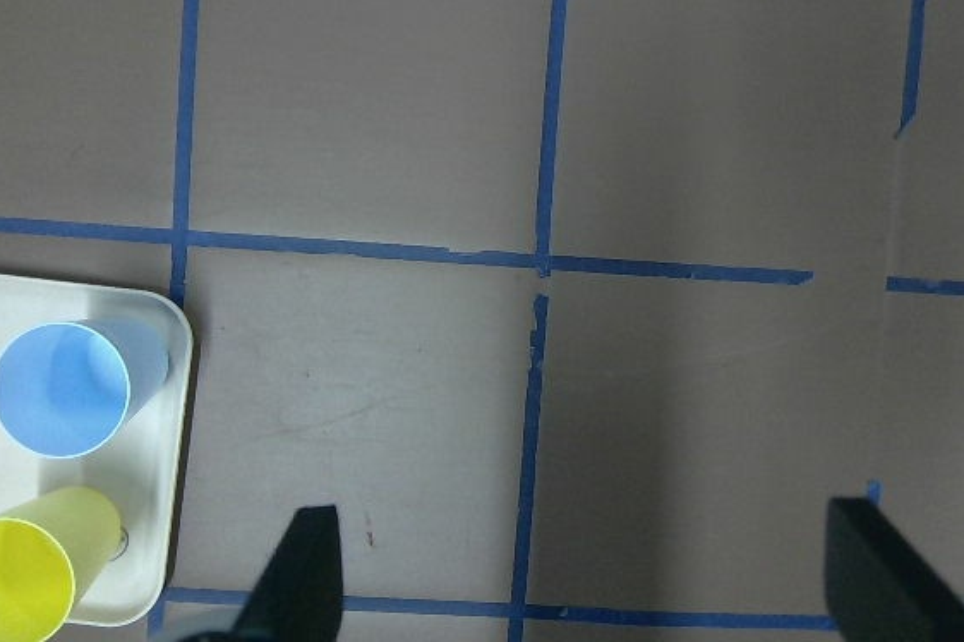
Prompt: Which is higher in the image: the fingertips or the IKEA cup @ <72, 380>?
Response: the IKEA cup @ <72, 380>

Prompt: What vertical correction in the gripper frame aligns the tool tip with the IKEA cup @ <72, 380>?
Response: down 6.2 cm

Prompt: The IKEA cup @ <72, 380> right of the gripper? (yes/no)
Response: no

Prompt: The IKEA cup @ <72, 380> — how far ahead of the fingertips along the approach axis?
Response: roughly 30.4 cm

